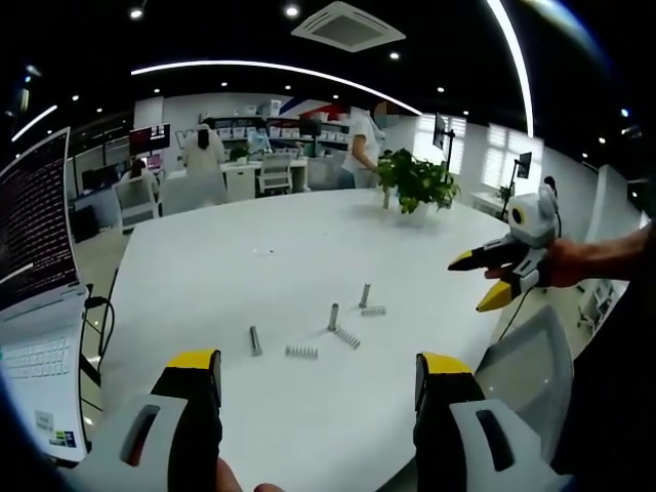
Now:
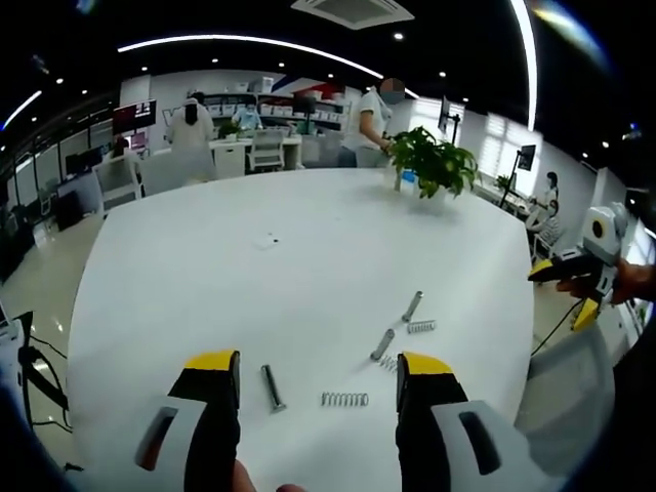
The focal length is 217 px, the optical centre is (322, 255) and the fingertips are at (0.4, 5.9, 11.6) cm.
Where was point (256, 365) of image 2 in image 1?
[246, 328]
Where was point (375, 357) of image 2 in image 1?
[331, 328]
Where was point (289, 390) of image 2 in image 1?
[266, 343]
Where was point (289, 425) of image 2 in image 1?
[262, 365]
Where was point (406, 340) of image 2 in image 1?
[360, 321]
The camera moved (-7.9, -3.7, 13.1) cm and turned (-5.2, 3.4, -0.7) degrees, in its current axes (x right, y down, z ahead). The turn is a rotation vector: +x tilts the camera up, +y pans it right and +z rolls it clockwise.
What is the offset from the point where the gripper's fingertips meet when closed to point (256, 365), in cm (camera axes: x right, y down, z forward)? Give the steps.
Same point in image 1: (246, 328)
Lens distortion: too large to triangulate
Depth by eye ≈ 23.3 cm
Right of the camera ≈ -8.1 cm
Down from the camera ≈ 13.4 cm
Offset = (right, down, depth) − fingertips = (-8.1, 13.4, 23.3) − (0.4, 5.9, 11.6) = (-8.5, 7.5, 11.7) cm
Between the fingers? no
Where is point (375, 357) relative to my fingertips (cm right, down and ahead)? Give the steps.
Same point in image 1: (331, 328)
Lens distortion: too large to triangulate
Depth by eye ≈ 25.6 cm
Right of the camera ≈ 6.9 cm
Down from the camera ≈ 13.2 cm
Offset = (right, down, depth) − fingertips = (6.9, 13.2, 25.6) − (0.4, 5.9, 11.6) = (6.5, 7.3, 14.0) cm
Between the fingers? no
